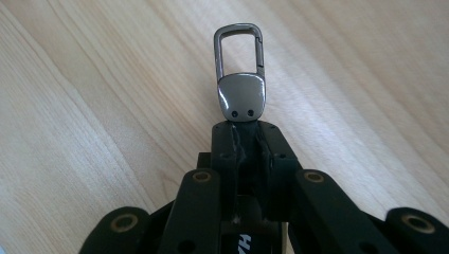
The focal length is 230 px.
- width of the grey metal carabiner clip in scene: 1.8 cm
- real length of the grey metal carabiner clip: 3.4 cm
